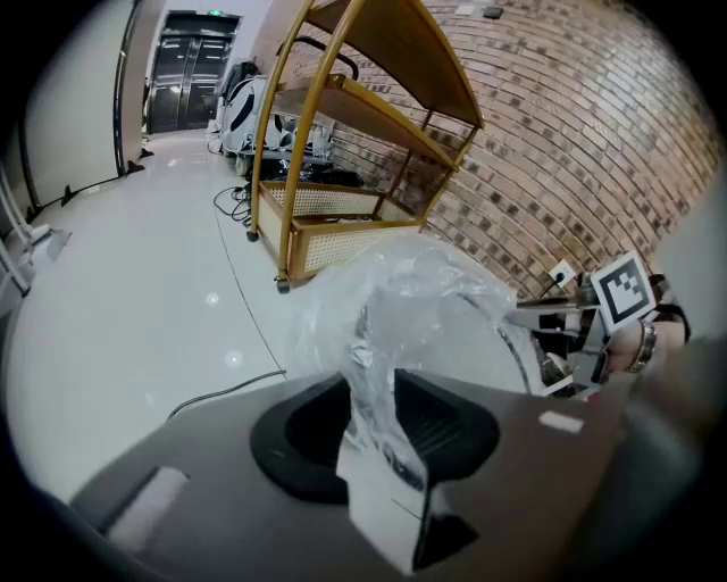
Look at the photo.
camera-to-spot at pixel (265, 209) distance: 400 mm.
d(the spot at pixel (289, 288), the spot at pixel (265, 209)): 225 mm.
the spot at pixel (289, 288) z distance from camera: 427 mm.
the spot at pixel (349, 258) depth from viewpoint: 514 mm.
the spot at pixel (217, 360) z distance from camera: 255 mm.
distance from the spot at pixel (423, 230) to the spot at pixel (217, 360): 917 mm.
